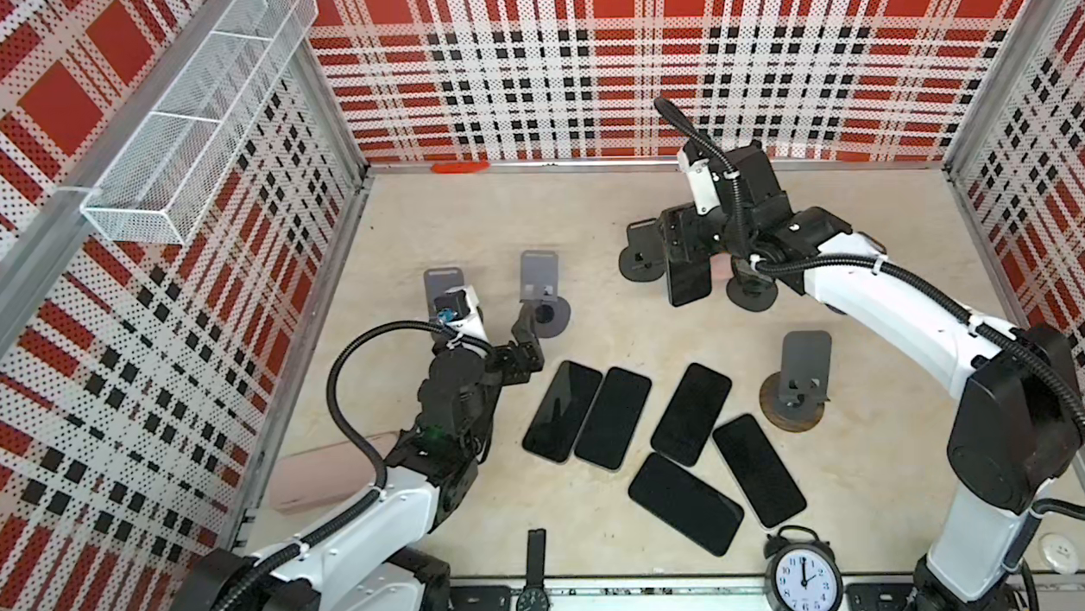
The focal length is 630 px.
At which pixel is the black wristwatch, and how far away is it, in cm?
(533, 601), 76.0 cm
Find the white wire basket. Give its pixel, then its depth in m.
(157, 186), 0.695 m
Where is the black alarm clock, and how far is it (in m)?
(802, 578), 0.756 m
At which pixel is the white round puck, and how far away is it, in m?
(1056, 549), 0.793 m
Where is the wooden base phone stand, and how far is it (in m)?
(795, 397), 0.871 m
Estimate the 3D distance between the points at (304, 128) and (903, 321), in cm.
100.6
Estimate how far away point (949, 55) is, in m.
1.093
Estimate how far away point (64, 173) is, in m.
0.633
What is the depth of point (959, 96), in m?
1.154
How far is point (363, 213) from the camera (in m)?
1.179
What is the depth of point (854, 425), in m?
0.901
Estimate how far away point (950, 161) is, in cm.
124.8
